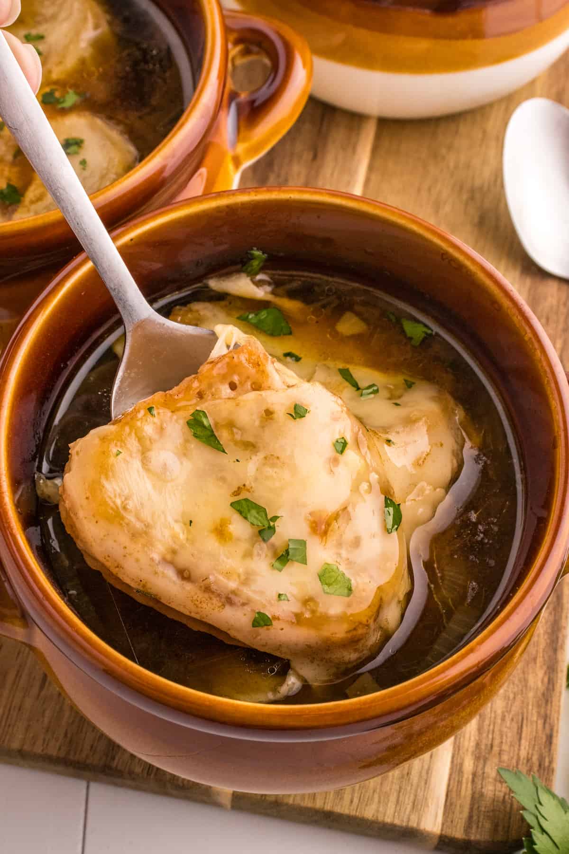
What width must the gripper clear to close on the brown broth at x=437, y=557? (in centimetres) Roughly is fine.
10 cm
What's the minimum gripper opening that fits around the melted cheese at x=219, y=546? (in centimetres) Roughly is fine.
7 cm
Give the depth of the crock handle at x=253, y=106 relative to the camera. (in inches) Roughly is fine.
15 in
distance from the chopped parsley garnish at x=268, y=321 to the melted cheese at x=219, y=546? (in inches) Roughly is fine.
3 in
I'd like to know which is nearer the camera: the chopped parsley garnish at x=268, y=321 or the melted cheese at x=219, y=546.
the melted cheese
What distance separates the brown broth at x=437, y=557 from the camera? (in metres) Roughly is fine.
0.33 m
